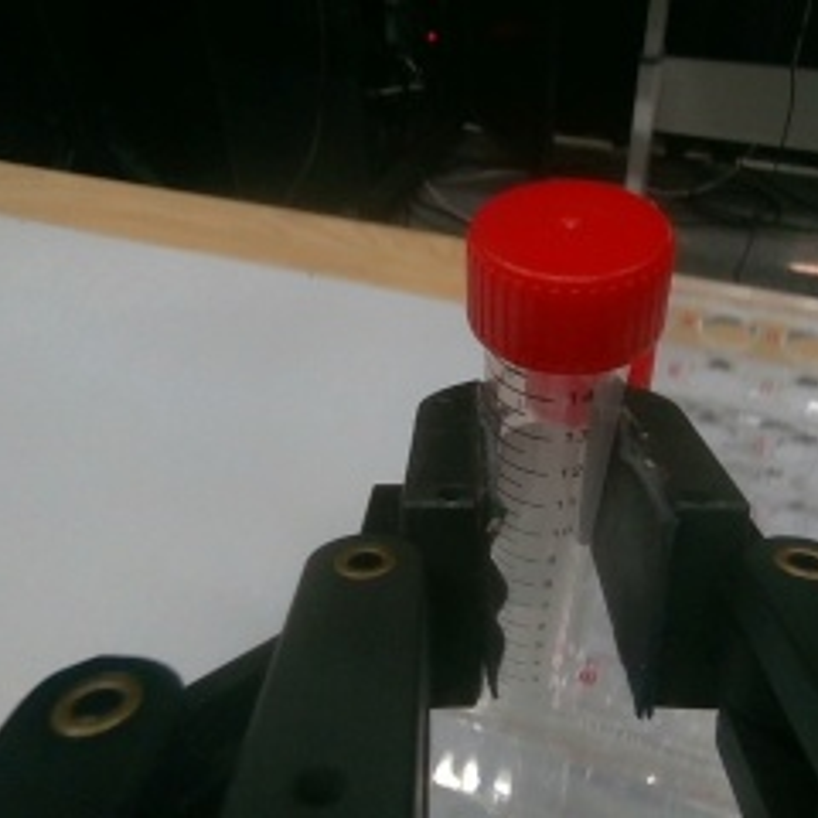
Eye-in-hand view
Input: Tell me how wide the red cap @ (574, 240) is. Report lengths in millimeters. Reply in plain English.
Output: To fit around the red cap @ (574, 240), the fingers should spread 16 millimeters.
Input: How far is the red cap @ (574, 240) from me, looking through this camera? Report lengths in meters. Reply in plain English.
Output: The red cap @ (574, 240) has a depth from the camera of 0.062 meters.
